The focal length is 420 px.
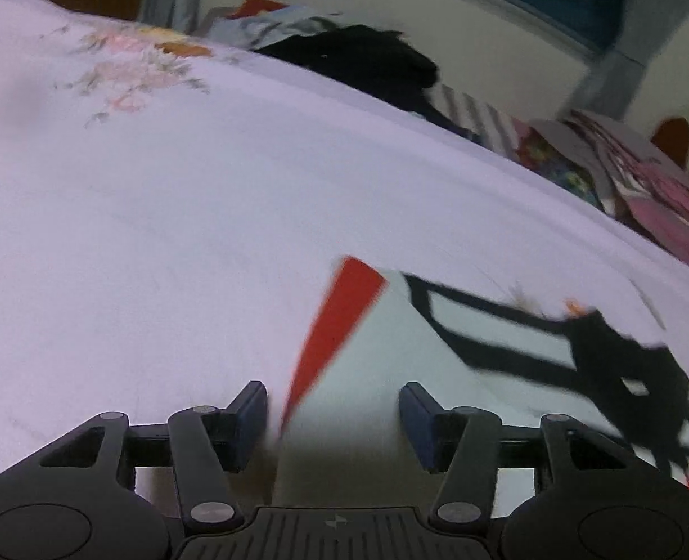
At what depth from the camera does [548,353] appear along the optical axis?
0.229 m

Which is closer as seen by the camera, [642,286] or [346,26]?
[642,286]

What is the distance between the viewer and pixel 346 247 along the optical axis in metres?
0.237

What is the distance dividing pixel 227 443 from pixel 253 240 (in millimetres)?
135

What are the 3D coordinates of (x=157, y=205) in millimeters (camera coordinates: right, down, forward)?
(-102, -42, 212)

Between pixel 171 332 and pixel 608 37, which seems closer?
pixel 171 332

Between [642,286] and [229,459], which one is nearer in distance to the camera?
[229,459]

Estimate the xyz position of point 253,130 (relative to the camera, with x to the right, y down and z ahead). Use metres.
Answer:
(-0.066, -0.109, 0.287)

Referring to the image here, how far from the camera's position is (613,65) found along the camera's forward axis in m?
1.298

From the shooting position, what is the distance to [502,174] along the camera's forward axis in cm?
37.8

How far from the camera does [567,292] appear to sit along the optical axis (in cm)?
28.7

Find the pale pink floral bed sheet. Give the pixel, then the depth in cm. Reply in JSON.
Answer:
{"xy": [112, 239], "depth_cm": 18.7}

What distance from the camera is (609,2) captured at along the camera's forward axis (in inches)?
47.54

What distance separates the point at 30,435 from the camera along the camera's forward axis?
11.6 centimetres

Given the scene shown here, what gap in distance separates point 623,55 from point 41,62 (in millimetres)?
1874

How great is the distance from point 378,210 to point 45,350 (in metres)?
0.209

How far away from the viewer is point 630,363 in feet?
0.819

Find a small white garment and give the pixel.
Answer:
[449,352]

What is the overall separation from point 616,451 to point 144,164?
262mm
